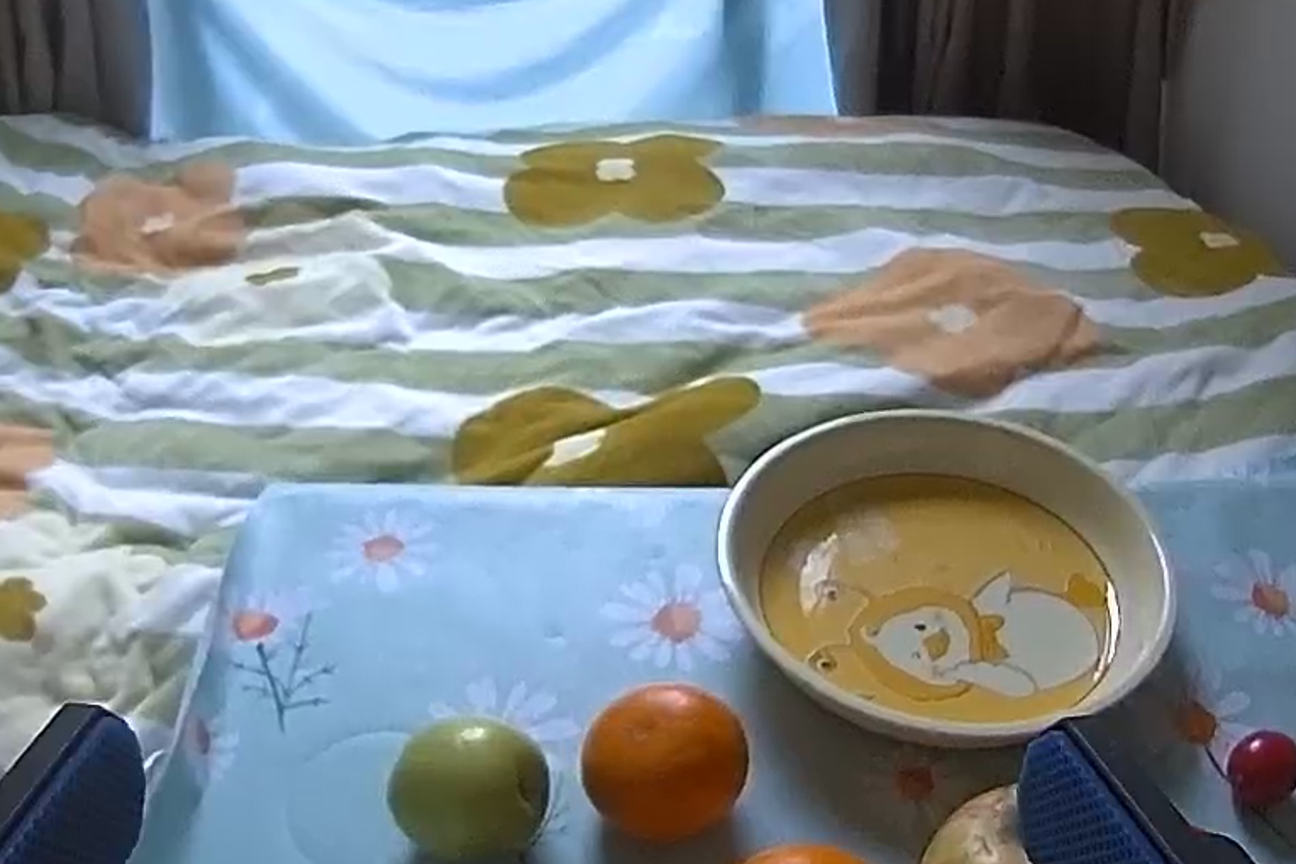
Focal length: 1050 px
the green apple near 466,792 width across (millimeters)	54
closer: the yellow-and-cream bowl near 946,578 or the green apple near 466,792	green apple
